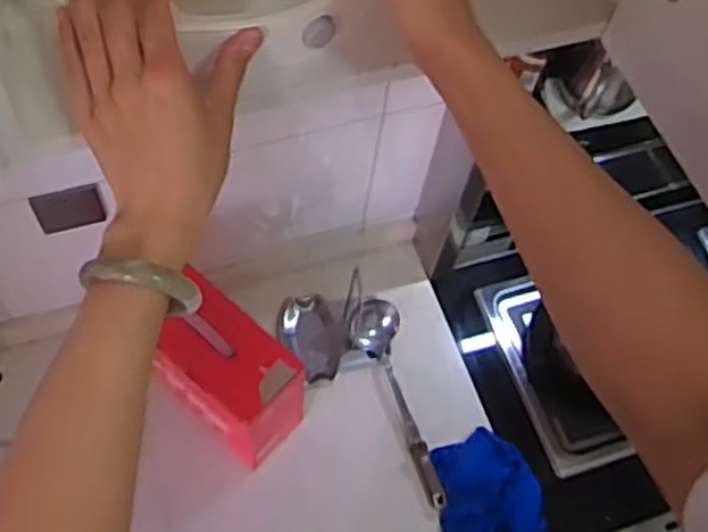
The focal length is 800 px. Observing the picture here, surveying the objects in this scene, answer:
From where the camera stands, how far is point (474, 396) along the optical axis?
134.6cm

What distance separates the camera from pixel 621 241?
1.353 feet

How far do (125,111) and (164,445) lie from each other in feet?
2.944

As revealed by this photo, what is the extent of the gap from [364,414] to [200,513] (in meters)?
0.297

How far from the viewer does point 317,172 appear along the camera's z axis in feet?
4.767

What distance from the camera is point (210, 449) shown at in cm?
125.2

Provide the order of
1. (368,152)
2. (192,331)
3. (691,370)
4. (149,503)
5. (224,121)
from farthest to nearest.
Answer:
(368,152)
(149,503)
(192,331)
(224,121)
(691,370)

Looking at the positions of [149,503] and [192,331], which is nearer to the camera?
[192,331]

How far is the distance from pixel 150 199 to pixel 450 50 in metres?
0.186

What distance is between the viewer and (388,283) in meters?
1.426

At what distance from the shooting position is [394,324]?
1329mm

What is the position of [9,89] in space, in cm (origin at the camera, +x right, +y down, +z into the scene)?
(-21.3, -10.9, 47.8)

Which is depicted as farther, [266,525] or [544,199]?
[266,525]

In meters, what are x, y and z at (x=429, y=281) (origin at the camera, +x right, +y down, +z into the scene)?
(0.133, 0.027, 1.432)

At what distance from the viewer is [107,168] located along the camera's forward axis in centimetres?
44.9

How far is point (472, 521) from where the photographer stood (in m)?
1.256

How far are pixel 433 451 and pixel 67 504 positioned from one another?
0.950m

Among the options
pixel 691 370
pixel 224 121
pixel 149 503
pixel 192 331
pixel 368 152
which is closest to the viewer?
pixel 691 370

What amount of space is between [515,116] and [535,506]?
964 millimetres

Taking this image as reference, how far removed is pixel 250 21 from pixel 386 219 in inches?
37.09

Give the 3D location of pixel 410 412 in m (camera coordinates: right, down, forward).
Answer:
(0.091, 0.236, 1.310)

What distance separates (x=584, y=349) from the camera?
0.436 meters

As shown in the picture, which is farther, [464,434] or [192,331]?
[464,434]
